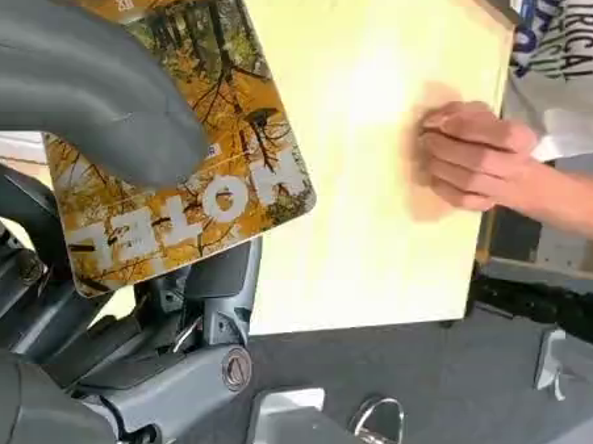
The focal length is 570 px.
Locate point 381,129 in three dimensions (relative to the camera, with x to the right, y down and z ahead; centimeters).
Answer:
(6.2, -7.0, 45.5)

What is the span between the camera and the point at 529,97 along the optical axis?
87.3cm

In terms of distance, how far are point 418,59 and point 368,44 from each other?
0.074 meters

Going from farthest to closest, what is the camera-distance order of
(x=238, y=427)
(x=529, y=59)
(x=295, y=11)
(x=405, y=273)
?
(x=238, y=427)
(x=529, y=59)
(x=405, y=273)
(x=295, y=11)

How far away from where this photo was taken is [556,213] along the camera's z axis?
563mm

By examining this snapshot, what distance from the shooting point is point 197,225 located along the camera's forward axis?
11.9 centimetres

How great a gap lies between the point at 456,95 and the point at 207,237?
1.519 ft

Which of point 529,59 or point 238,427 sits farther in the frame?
point 238,427

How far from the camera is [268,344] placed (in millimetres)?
1502

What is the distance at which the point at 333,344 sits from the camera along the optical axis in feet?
5.710

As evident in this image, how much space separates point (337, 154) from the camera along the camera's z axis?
0.412m

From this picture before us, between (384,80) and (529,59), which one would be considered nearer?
(384,80)

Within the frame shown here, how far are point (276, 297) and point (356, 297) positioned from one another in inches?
3.94

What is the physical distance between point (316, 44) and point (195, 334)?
0.946 feet

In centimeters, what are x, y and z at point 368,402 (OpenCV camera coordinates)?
(23.4, 60.9, 195.7)

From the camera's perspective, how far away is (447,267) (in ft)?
1.871

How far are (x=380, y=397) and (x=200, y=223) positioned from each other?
2014 millimetres

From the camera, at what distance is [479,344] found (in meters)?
2.622

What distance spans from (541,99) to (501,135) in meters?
0.450

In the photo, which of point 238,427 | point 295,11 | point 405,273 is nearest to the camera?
point 295,11

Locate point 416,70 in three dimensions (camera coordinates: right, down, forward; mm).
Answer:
(92, -121, 482)

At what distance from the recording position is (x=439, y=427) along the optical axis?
2441 millimetres
